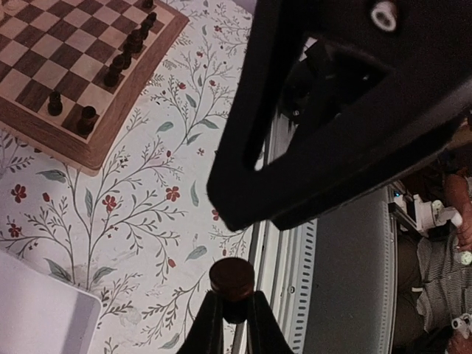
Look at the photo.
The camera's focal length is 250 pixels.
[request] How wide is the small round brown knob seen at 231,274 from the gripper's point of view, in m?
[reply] about 0.015 meters
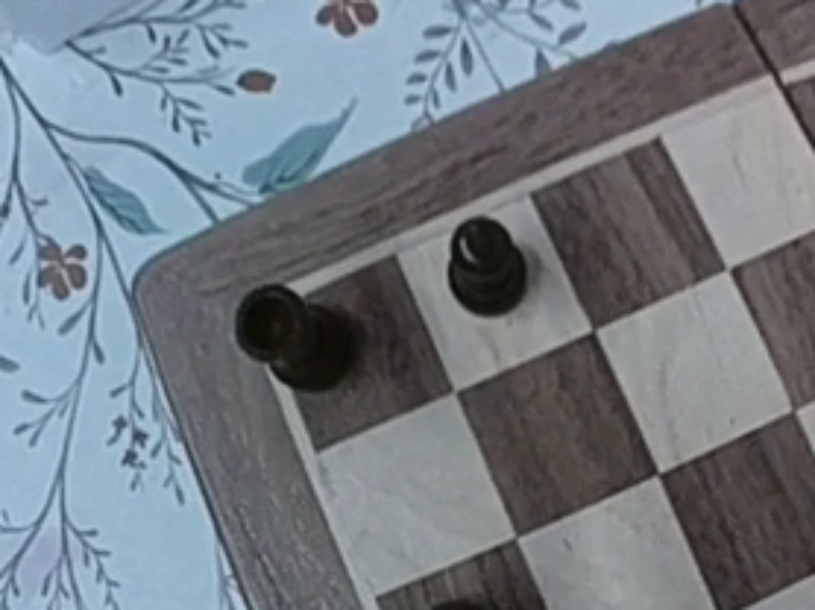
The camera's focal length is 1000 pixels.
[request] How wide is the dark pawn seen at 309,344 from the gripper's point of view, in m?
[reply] about 0.013 meters
